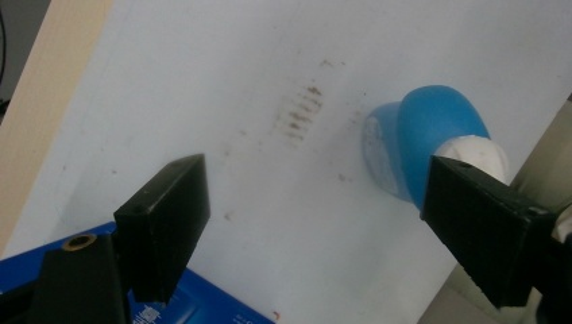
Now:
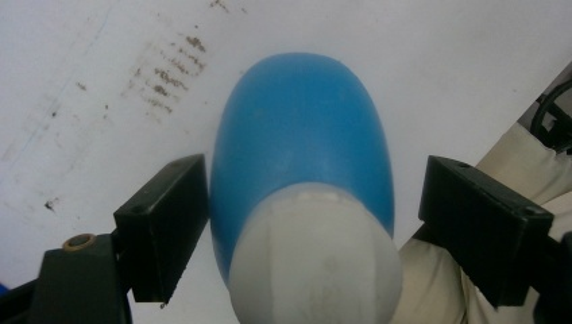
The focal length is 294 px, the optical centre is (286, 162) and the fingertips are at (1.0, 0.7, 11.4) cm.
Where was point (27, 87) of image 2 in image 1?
[210, 139]
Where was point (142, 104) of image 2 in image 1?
[282, 137]
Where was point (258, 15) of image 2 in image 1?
[353, 64]
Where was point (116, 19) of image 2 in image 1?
[261, 86]
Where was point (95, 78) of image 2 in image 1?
[251, 126]
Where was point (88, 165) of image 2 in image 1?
[251, 185]
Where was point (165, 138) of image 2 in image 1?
[300, 157]
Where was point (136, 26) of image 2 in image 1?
[274, 87]
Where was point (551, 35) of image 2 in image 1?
out of view
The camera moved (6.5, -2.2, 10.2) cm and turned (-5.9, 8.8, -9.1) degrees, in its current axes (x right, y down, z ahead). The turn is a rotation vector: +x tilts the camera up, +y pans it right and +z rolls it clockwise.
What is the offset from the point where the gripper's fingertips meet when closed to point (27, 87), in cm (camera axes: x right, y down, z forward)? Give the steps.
In image 1: (210, 139)
Lens distortion: small
Without the rotation = (210, 139) rotated by (5.9, -8.8, 9.1) degrees = (165, 90)
Parallax in x = 165 − 27 = 138 px
Pixels from centre = 165 − 286 = -121 px
Depth = (focal length × move right − pixels from centre × move ahead) ÷ parallax = (294 × 6.5 − (-121) × 10.2) ÷ 138 = (1911 − (-1234.2)) ÷ 138 = 3145.2 ÷ 138 = 22.8 cm
Right of the camera ≈ -20.3 cm
Down from the camera ≈ -5.9 cm
Offset = (right, down, depth) − fingertips = (-20.3, -5.9, 22.8) − (1.0, 0.7, 11.4) = (-21.3, -6.6, 11.4) cm
Between the fingers? no
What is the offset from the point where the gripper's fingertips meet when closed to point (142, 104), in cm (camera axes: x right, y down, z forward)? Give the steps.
In image 1: (282, 137)
Lens distortion: small
Without the rotation = (282, 137) rotated by (5.9, -8.8, 9.1) degrees = (243, 102)
Parallax in x = 243 − 142 = 101 px
Pixels from centre = 243 − 286 = -43 px
Depth = (focal length × move right − pixels from centre × move ahead) ÷ parallax = (294 × 6.5 − (-43) × 10.2) ÷ 101 = (1911 − (-438.6)) ÷ 101 = 2349.6 ÷ 101 = 23.3 cm
Right of the camera = (x − centre x) × depth ÷ focal length = (142 − 286) × 23.3 ÷ 294 = -11.4 cm
Down from the camera = (y − centre y) × depth ÷ focal length = (104 − 162) × 23.3 ÷ 294 = -4.6 cm
Offset = (right, down, depth) − fingertips = (-11.4, -4.6, 23.3) − (1.0, 0.7, 11.4) = (-12.4, -5.3, 11.9) cm
Between the fingers? no
